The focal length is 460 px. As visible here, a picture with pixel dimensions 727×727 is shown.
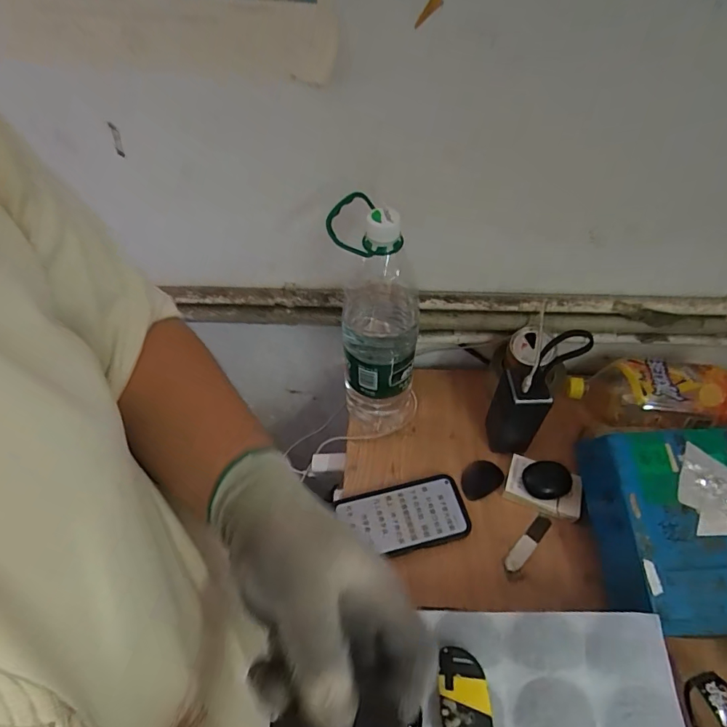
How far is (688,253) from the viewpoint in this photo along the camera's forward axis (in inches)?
23.23

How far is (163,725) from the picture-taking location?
225mm

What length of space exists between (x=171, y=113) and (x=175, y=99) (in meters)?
0.01

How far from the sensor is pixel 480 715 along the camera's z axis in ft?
1.16

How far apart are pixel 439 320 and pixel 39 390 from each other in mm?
506

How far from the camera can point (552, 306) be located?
1.994 feet

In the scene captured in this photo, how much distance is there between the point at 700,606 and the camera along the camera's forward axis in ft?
1.41

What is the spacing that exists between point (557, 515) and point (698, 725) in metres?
0.22

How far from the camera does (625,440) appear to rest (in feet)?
1.66

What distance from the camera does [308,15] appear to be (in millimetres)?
387

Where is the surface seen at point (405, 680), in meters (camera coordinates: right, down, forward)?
(0.019, 0.147, 0.211)

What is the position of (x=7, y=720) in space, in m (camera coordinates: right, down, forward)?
(-0.132, 0.133, 0.169)

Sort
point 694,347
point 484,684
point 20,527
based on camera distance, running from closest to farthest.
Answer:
1. point 20,527
2. point 484,684
3. point 694,347

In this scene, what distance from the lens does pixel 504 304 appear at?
610mm

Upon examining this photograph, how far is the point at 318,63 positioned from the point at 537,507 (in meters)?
0.55

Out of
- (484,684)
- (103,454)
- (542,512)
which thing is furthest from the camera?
(542,512)

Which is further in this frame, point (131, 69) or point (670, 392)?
point (670, 392)

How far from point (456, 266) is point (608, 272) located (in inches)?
8.20

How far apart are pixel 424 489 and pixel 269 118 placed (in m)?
0.46

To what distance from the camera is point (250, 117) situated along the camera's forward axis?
1.392ft

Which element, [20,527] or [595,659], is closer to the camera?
[20,527]

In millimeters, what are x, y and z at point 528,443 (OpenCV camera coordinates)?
(219, 107, 607)
